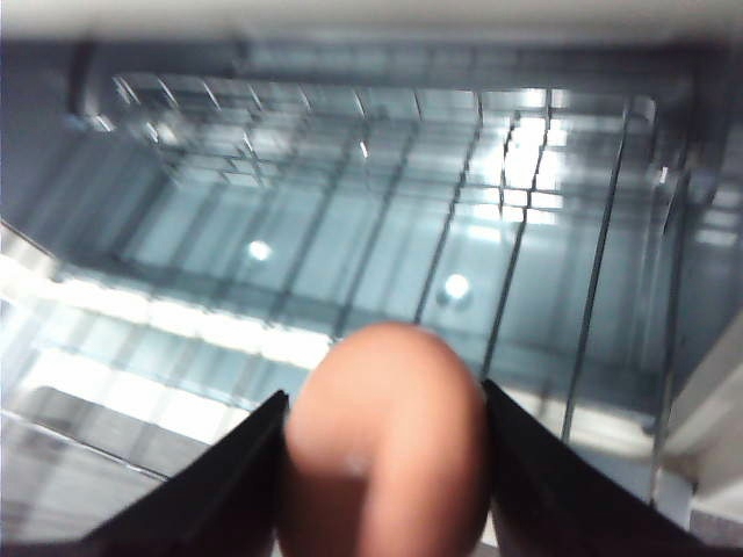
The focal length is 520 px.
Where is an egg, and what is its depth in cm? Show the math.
Pixel: (386, 478)
Edge pixels: (286, 439), (484, 439)
Span in the image = 484 − 286 = 198 px
True span ≈ 3.5 cm
Depth = focal length × true span / span in the image = 520 × 3.5 / 198 = 9.2 cm
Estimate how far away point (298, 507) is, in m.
0.09
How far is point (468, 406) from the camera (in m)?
0.10
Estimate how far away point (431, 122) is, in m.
0.26
